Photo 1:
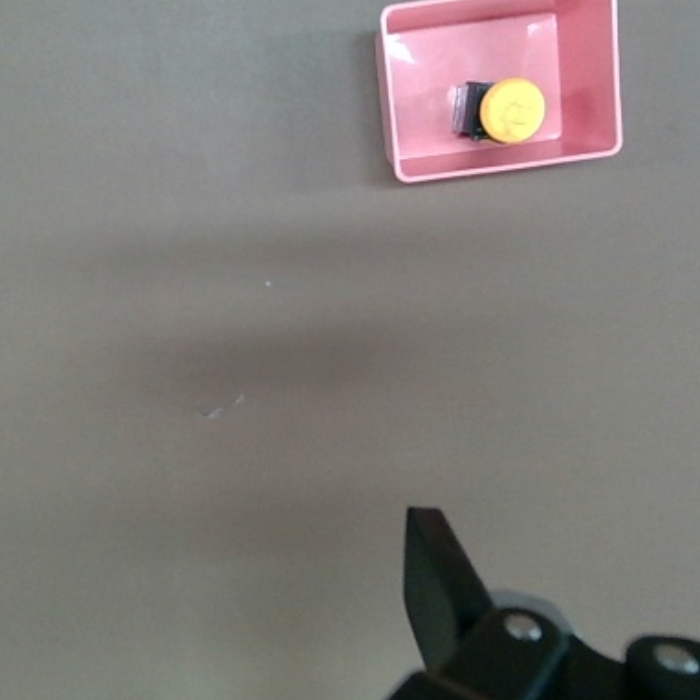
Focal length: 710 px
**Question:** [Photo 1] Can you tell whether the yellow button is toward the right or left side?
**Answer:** right

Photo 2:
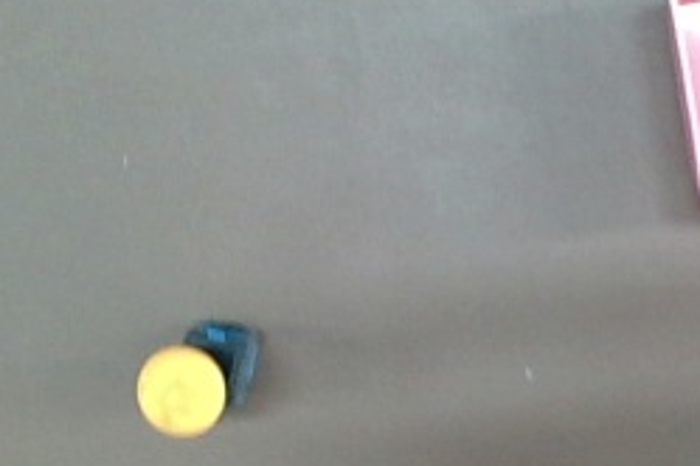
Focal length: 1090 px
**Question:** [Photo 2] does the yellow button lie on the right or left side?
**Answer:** left

